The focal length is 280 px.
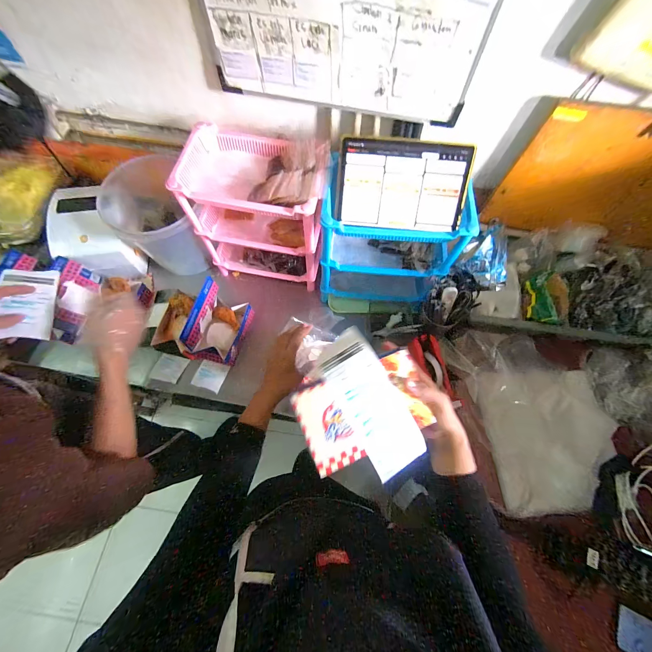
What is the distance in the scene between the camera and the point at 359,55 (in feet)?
1.633

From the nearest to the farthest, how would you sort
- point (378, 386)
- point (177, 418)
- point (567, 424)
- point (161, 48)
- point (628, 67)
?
point (378, 386) < point (628, 67) < point (161, 48) < point (567, 424) < point (177, 418)

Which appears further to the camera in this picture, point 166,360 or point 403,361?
point 166,360

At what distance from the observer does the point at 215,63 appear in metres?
0.564

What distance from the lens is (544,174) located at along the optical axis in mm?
631

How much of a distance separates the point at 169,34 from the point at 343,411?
76.1 cm

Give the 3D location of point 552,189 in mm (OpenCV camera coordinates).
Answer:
(525, -317, 654)

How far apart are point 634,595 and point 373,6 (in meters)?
1.181

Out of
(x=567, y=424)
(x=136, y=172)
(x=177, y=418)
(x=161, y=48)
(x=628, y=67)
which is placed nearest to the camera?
(x=628, y=67)

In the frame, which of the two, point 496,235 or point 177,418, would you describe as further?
point 177,418

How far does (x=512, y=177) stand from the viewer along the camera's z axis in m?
0.655

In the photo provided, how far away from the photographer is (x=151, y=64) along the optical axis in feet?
1.924

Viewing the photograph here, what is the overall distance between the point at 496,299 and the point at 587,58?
0.469 metres

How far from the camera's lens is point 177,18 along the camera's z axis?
0.516 metres

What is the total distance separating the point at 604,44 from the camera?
441 mm

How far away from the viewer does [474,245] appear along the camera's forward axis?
2.289ft

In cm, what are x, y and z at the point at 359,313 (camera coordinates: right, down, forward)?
(9.8, -3.8, 83.4)

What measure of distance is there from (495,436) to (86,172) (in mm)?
1335

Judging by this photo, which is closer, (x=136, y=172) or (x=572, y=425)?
(x=572, y=425)

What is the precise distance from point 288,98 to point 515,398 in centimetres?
83.6

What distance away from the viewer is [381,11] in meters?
0.444

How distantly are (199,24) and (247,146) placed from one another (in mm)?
202

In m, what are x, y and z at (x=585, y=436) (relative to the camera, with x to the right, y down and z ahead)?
(0.606, 0.258, 0.658)
